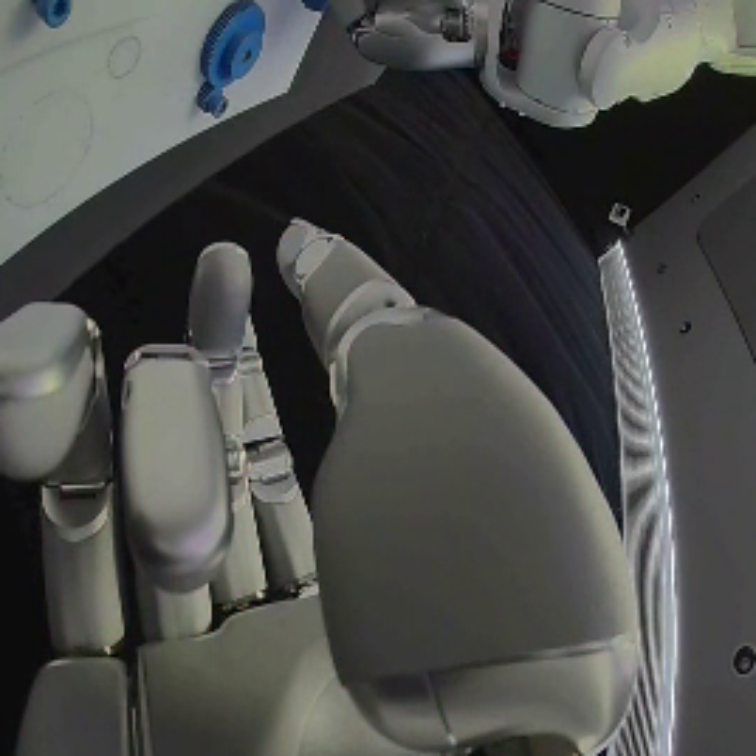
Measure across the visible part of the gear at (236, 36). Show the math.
Physical size ≈ 5.6 cm
Opposite edges: (213, 83), (252, 5)
Size in the image = √((252 − 213)² + (83 − 5)²) = 87 px
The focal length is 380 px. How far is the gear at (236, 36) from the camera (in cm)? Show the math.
Depth = focal length × physical size ÷ size in the image = 380 × 5.6 ÷ 87 = 24.5 cm
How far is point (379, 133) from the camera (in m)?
1.306
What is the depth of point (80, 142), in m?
0.186
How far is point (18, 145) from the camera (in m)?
0.144
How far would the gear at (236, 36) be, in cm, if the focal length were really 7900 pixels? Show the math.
Depth = focal length × physical size ÷ size in the image = 7900 × 5.6 ÷ 87 = 508.5 cm
